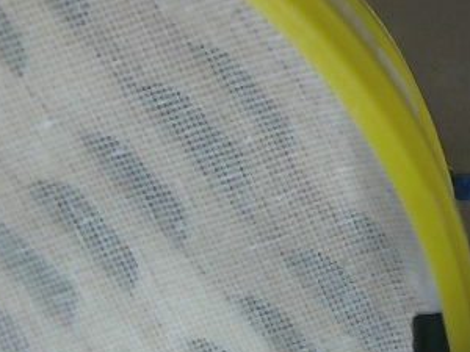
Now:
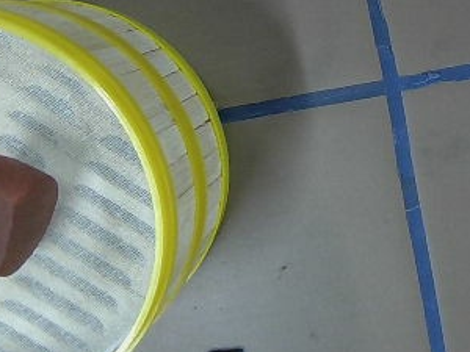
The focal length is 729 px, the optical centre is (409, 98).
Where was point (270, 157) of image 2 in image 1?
out of view
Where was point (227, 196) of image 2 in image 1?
hidden
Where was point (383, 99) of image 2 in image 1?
out of view
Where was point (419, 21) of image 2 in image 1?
out of view
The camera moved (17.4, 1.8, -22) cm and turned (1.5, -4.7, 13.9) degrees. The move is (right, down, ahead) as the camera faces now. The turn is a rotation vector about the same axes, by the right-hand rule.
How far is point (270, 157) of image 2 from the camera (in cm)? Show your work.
In image 1: out of view, so can't triangulate
Depth by eye ≈ 48.3 cm
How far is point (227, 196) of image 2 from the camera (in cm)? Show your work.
In image 1: hidden, so can't triangulate
Depth by eye ≈ 48.4 cm
